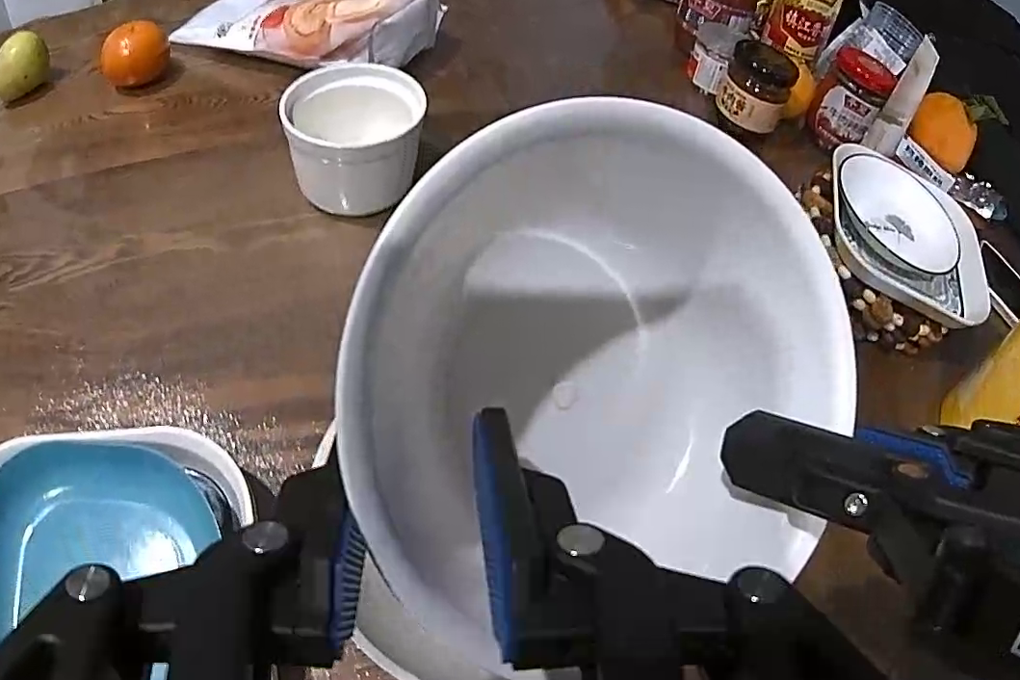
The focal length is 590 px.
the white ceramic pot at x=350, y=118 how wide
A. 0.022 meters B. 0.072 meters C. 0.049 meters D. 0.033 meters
B

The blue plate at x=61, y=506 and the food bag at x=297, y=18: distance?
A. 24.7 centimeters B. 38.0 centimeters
B

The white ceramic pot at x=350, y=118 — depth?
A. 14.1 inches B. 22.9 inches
A

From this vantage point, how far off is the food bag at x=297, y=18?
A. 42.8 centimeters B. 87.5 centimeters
A

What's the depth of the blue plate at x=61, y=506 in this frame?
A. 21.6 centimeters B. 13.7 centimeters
A

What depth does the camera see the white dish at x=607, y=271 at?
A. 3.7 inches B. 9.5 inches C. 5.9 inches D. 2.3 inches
C

